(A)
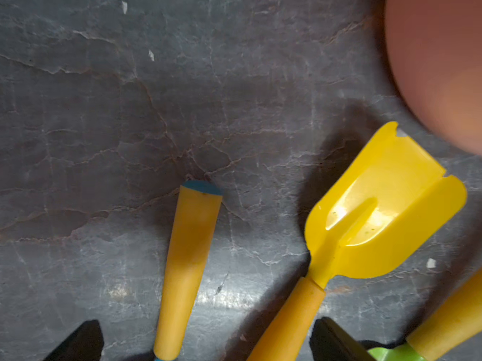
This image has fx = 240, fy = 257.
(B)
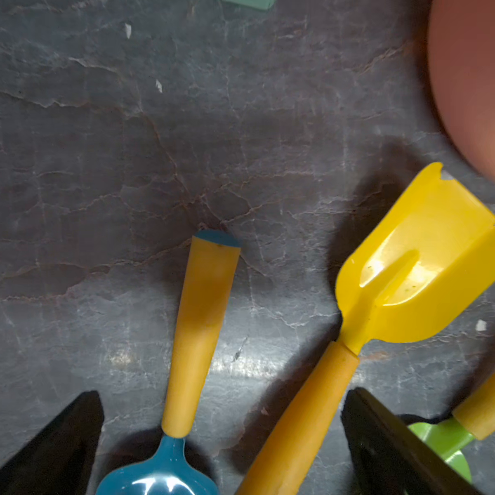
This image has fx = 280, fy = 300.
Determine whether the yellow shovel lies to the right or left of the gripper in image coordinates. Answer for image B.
right

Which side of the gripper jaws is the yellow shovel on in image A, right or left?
right

